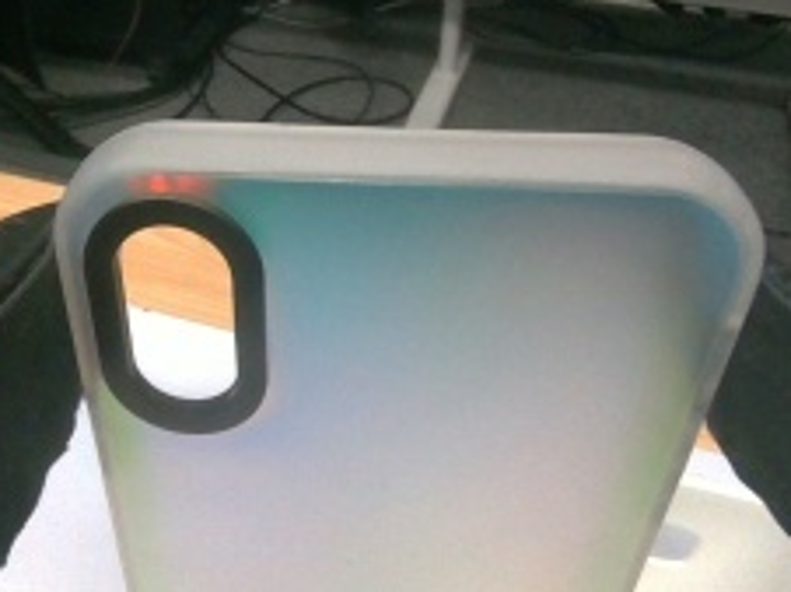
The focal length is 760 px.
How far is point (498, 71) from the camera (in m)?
1.774
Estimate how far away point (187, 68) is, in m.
1.745
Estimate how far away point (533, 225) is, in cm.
6.8
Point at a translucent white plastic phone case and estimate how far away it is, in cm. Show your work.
Pixel: (421, 401)
Edge pixels: (82, 374), (719, 374)
Size in pixels = 719 − 82 = 637 px
Actual size ≈ 6.4 cm
Depth = focal length × actual size / size in pixels = 760 × 6.4 / 637 = 7.6 cm
